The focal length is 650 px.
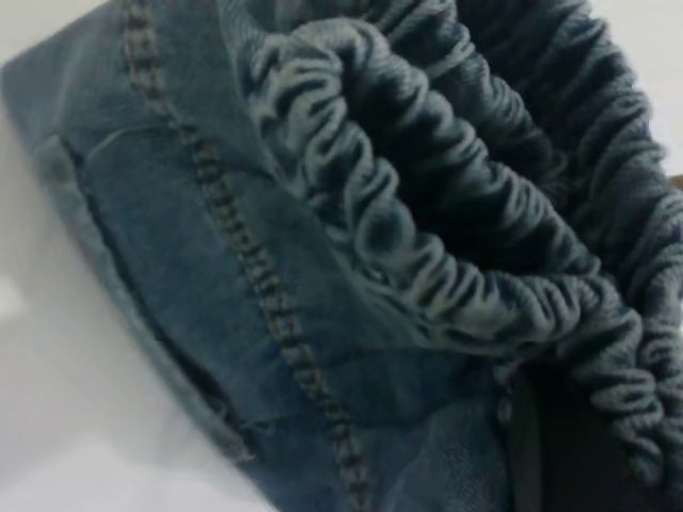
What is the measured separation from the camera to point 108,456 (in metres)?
0.28

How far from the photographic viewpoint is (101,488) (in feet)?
0.92

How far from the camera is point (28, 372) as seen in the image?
264 millimetres

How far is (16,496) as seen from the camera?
0.26 meters

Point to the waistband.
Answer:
(426, 225)

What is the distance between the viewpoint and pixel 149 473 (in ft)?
0.96

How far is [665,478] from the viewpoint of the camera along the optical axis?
98 millimetres

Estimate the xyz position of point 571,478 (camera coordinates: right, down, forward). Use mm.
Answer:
(30, 29, 88)

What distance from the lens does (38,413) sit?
0.27m

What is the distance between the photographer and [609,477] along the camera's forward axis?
89 mm
